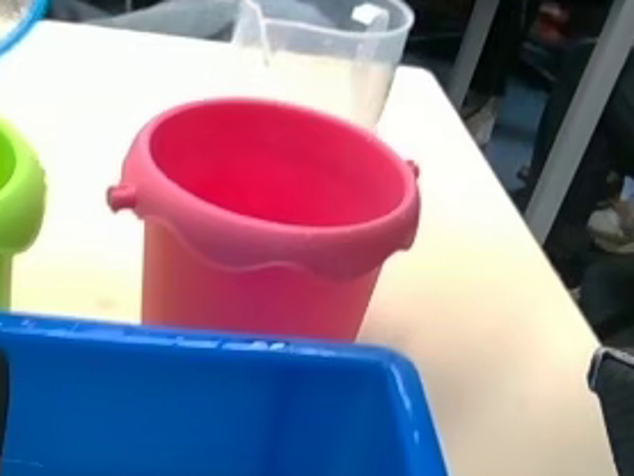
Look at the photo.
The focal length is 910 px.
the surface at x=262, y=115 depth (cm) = 36
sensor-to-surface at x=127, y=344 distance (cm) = 23
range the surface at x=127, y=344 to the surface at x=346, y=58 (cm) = 19
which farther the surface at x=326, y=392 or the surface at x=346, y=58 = surface at x=346, y=58
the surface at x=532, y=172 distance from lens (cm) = 157
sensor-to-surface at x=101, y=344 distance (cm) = 23
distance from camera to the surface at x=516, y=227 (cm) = 50
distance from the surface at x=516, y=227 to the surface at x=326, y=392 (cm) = 28
